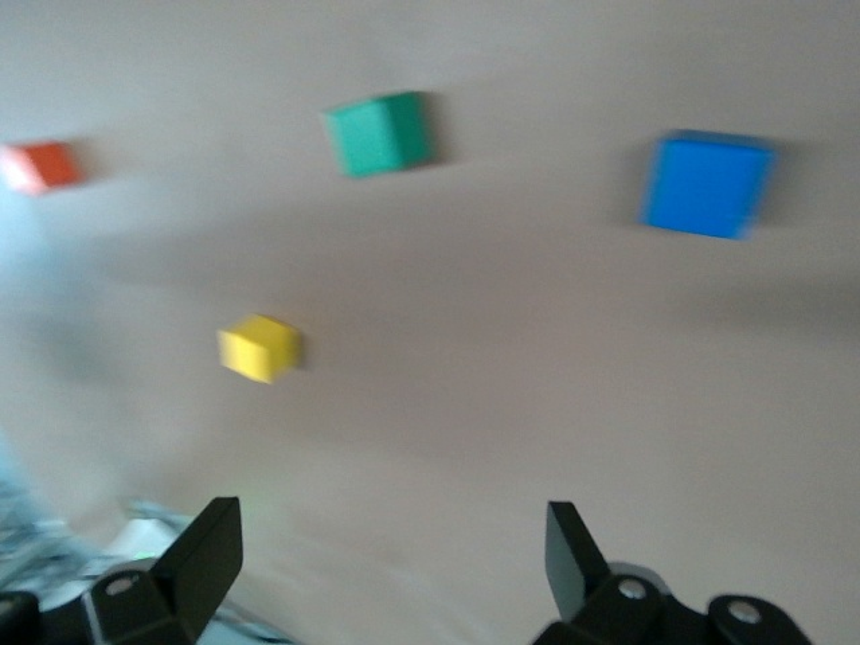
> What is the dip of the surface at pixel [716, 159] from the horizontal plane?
approximately 5 degrees
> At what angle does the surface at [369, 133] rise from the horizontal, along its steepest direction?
approximately 3 degrees
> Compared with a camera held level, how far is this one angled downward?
approximately 50 degrees
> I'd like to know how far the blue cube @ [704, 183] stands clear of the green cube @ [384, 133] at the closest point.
approximately 0.16 m
